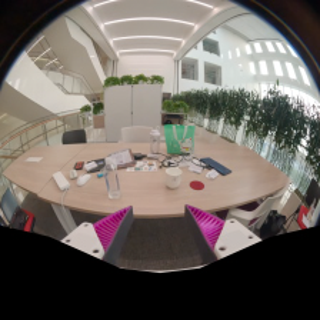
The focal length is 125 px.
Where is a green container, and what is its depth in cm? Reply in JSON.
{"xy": [177, 139], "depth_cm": 105.4}
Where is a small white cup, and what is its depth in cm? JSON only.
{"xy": [173, 179], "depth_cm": 63.8}
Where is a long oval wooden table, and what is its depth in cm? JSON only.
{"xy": [143, 190], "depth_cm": 64.0}
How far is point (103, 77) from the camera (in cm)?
554.3
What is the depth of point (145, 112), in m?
3.050
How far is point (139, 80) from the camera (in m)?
2.750
